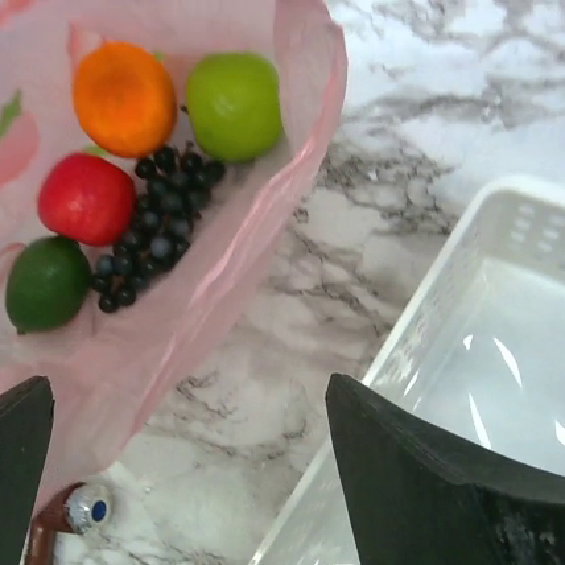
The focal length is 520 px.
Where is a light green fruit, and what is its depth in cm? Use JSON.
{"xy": [234, 106], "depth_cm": 36.5}
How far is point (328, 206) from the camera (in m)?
0.39
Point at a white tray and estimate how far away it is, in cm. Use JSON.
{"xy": [524, 395], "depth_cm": 30.6}
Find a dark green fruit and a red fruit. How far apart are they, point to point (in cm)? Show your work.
Dark green fruit: at (48, 283), depth ≈ 39.4 cm
Red fruit: at (89, 199), depth ≈ 37.4 cm
Gap in the image plane ≈ 6.9 cm
Depth gap = 39.4 - 37.4 = 2.0 cm
Straight-line distance = √(gap in the image plane² + depth gap²) = √(6.9² + 2.0²) = 7.2 cm
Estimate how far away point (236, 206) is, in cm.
41.8
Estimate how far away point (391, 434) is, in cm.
9.8
